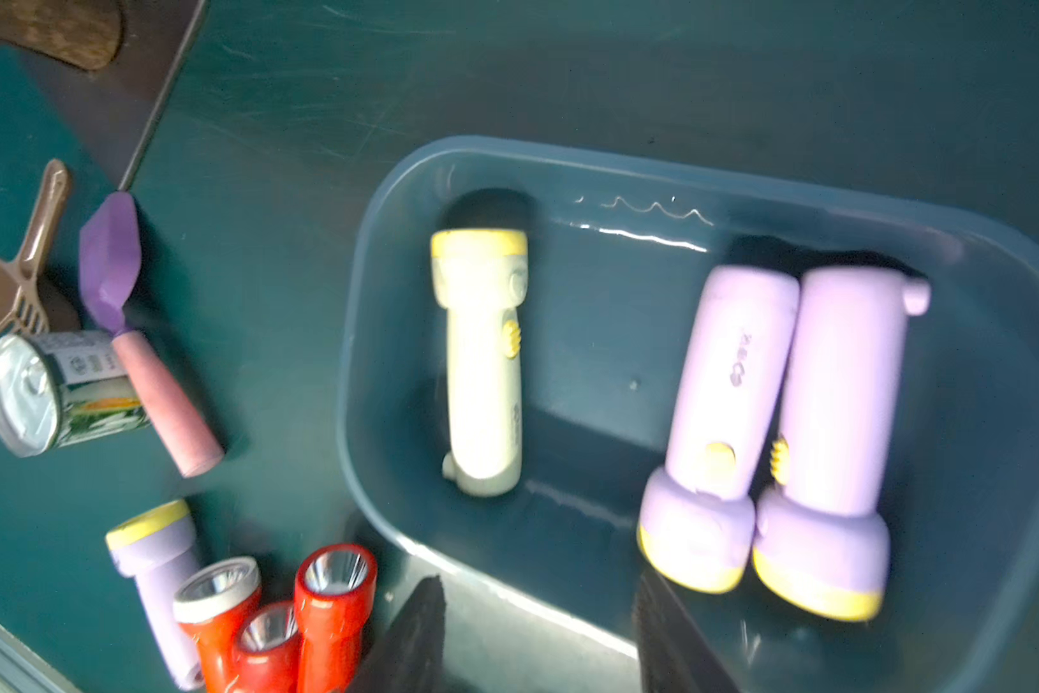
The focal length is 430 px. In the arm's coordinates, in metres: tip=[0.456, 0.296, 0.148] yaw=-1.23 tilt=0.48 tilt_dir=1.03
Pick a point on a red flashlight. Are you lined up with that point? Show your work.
Red flashlight: pixel (270, 642)
Where the gripper would land: (617, 450)
Gap right in the image ≈ -0.213 m
Gap up in the image ≈ -0.131 m
Image right, in the arm's axes = (cos(yaw), sin(yaw)) = (cos(-1.23), sin(-1.23)) = (0.334, -0.942)
Image up, in the arm's axes = (-sin(yaw), cos(yaw)) = (0.942, 0.334)
Move = gap right · image right + gap up · image up = -0.213 · (0.334, -0.942) + (-0.131) · (0.942, 0.334) = (-0.195, 0.157) m
New position = tip + move = (0.456, 0.296) + (-0.195, 0.157) = (0.261, 0.453) m
Distance to move = √((-0.195)² + 0.157²) = 0.250 m
Lined up (within 0.02 m)? 0.250 ≥ 0.02, so no
